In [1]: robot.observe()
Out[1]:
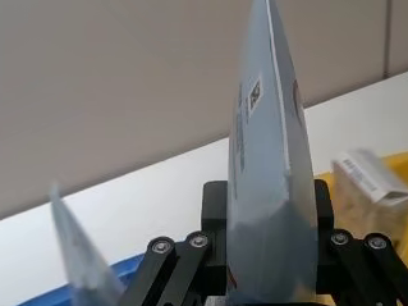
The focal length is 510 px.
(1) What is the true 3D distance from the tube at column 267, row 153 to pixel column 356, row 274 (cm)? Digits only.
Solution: 4.7
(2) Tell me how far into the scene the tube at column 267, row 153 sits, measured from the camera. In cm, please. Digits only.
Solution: 12.6
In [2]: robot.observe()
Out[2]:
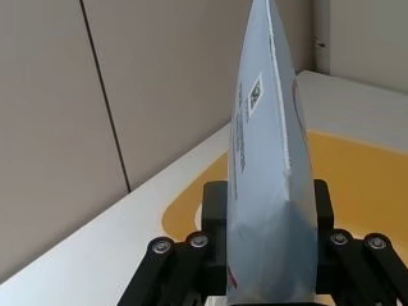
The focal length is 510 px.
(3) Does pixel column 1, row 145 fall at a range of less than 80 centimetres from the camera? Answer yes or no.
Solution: Yes.
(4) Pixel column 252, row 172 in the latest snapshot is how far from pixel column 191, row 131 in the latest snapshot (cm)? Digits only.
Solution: 62.4
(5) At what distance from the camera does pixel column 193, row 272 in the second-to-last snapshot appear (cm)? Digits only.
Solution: 14.6
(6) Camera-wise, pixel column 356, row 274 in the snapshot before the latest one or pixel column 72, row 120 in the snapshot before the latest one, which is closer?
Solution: pixel column 356, row 274 in the snapshot before the latest one
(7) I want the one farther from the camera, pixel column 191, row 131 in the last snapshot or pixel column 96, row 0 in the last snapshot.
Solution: pixel column 191, row 131 in the last snapshot
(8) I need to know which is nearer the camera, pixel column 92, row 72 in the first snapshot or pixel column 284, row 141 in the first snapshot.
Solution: pixel column 284, row 141 in the first snapshot
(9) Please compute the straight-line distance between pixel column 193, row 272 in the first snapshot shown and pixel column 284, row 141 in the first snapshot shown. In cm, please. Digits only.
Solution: 4.9
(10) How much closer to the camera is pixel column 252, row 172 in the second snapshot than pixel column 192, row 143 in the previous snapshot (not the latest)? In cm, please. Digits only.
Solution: 47.3
